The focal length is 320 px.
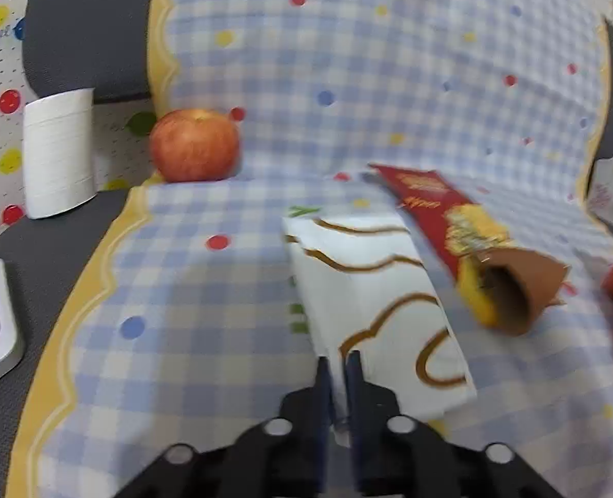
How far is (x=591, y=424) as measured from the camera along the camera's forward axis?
9.4 cm

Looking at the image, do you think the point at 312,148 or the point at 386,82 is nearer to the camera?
the point at 386,82

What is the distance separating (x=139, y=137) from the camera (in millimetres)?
407

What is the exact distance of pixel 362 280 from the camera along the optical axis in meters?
0.147

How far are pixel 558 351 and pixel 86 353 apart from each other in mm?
259

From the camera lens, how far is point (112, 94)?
243 millimetres

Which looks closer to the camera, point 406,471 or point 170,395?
point 406,471

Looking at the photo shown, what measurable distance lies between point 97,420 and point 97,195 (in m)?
0.225

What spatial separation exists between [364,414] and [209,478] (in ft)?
0.150

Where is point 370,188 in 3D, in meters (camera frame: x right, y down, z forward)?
(0.053, -0.051, 0.260)

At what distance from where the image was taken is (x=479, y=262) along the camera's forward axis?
6.81 inches

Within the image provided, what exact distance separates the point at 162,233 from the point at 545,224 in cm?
36.9

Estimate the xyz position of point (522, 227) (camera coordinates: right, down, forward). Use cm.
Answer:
(20.0, -2.6, 24.6)

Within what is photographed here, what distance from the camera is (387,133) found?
30.8cm

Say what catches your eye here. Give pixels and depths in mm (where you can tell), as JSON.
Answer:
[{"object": "white paper roll", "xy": [59, 154]}, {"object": "red apple", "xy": [194, 144], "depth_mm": 239}, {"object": "torn red snack box", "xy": [440, 211], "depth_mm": 227}]

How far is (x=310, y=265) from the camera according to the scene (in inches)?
6.13

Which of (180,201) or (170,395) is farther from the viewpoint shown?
(180,201)

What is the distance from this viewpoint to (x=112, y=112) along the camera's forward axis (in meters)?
0.364
